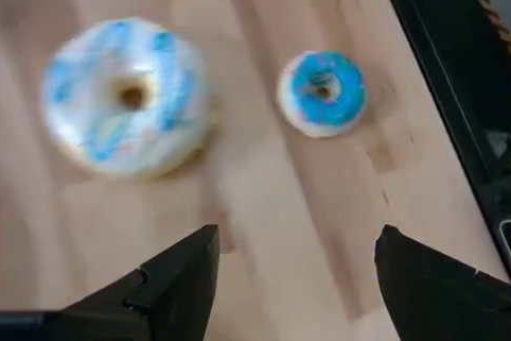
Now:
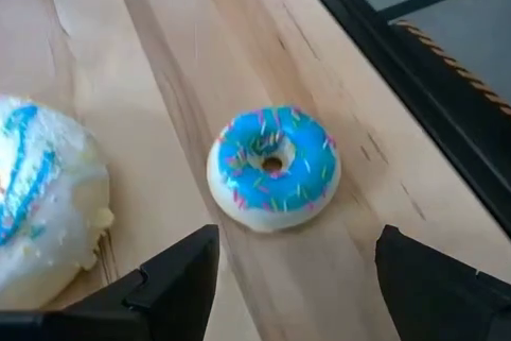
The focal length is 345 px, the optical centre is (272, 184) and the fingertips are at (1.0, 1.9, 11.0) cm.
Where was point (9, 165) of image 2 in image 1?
[160, 76]
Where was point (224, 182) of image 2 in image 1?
[293, 103]
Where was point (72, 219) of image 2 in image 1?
[203, 117]
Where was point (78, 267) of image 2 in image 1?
[195, 148]
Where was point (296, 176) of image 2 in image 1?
[340, 105]
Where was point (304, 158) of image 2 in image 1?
[347, 94]
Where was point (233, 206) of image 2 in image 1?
[296, 119]
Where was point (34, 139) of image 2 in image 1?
[178, 61]
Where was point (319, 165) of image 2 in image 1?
[355, 99]
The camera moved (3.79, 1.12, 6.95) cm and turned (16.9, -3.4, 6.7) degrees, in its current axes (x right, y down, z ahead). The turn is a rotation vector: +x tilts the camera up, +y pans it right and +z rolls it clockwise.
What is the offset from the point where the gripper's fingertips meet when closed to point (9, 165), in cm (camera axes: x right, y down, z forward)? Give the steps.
Same point in image 1: (160, 76)
Lens distortion: small
Without the rotation = (160, 76) rotated by (-16.9, 3.4, -6.7) degrees = (181, 193)
Disparity in x = 181 − 9 = 172 px
Pixels from centre = 181 − 272 = -91 px
Depth = (focal length × move right − pixels from centre × move ahead) / disparity = (345 × 3.79 − (-91) × 6.95) / 172 = (1307.55 − (-632.45)) / 172 = 1940 / 172 = 11.3 cm
Right of the camera ≈ -8.8 cm
Down from the camera ≈ -0.6 cm
Offset = (right, down, depth) − fingertips = (-8.8, -0.6, 11.3) − (1.0, 1.9, 11.0) = (-9.8, -2.5, 0.3) cm
Between the fingers? no
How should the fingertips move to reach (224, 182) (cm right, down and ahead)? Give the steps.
Same point in image 1: (293, 103)
Lens distortion: small
Without the rotation = (293, 103) rotated by (-16.9, 3.4, -6.7) degrees = (309, 203)
Disparity in x = 309 − 224 = 85 px
Pixels from centre = 309 − 272 = 37 px
Depth = (focal length × move right − pixels from centre × move ahead) / disparity = (345 × 3.79 − 37 × 6.95) / 85 = (1307.55 − 257.15) / 85 = 1050.4 / 85 = 12.4 cm
Right of the camera = (x − centre x) × depth / focal length = (224 − 272) × 12.4 / 345 = -1.7 cm
Down from the camera = (y − centre y) × depth / focal length = (182 − 184) × 12.4 / 345 = -0.1 cm
Offset = (right, down, depth) − fingertips = (-1.7, -0.1, 12.4) − (1.0, 1.9, 11.0) = (-2.7, -2.0, 1.4) cm
Between the fingers? no
